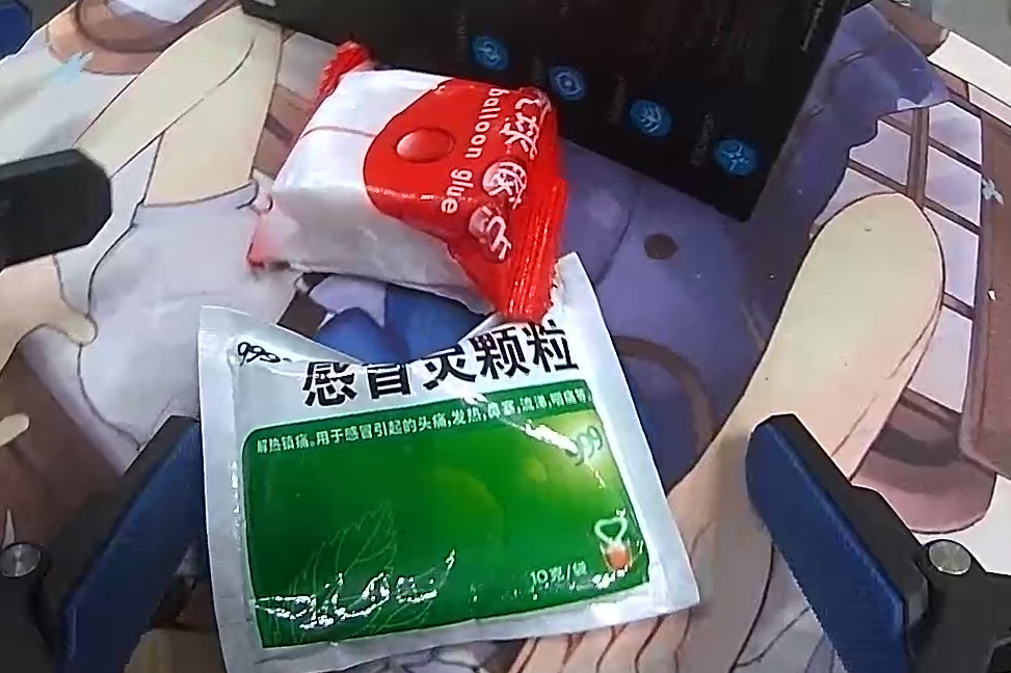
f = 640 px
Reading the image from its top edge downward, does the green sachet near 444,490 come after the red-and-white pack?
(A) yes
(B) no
A

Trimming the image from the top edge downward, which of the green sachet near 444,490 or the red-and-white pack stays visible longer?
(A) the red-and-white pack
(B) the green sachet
B

